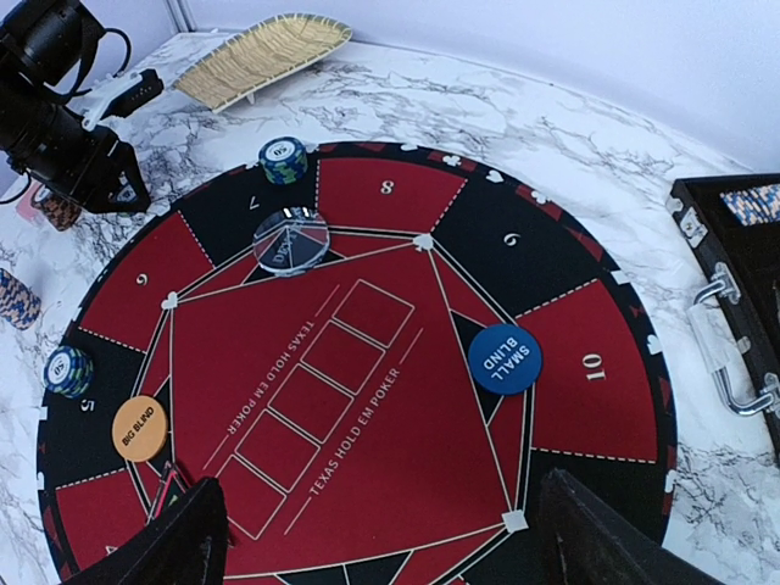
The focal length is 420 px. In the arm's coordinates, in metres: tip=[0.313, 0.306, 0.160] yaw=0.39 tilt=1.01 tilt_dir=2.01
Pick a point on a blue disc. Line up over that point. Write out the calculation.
Blue disc: pixel (505, 354)
Spot straight below the gripper: (403, 513)
Error right in the picture ≈ 0.068 m
Error up in the picture ≈ 0.095 m
Picture right, in the arm's axes = (cos(yaw), sin(yaw)) = (cos(0.39), sin(0.39)) = (0.925, 0.380)
Picture up, in the arm's axes = (-sin(yaw), cos(yaw)) = (-0.380, 0.925)
Move = error right × picture right + error up × picture up = 0.068 × (0.925, 0.380) + 0.095 × (-0.380, 0.925) = (0.027, 0.114) m
Goal = tip + move = (0.313, 0.306) + (0.027, 0.114) = (0.340, 0.420) m
Distance to move = √(0.027² + 0.114²) = 0.117 m
Lined up to begin with (within 0.02 m)? 0.117 ≥ 0.02, so no
